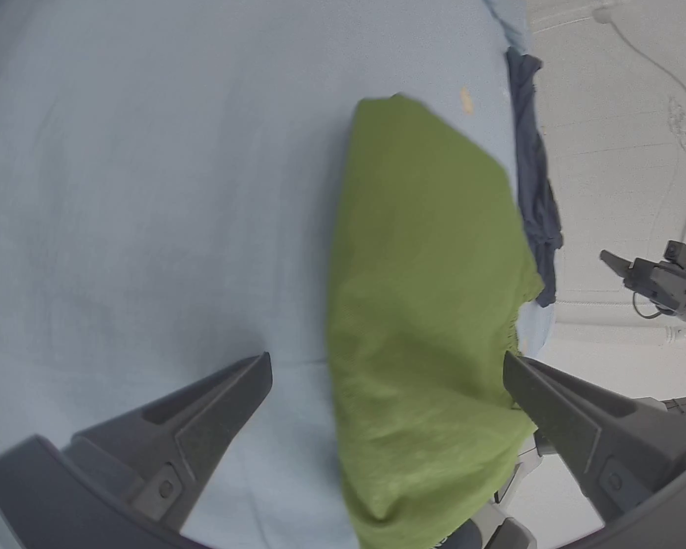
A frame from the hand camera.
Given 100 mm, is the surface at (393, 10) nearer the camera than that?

no

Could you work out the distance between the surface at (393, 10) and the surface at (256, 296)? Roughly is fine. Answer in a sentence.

The distance is about 238 mm.

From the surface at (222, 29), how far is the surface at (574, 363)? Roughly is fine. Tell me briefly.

Close to 1085 mm.

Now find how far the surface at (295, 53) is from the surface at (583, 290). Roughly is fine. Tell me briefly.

Looks like 990 mm.

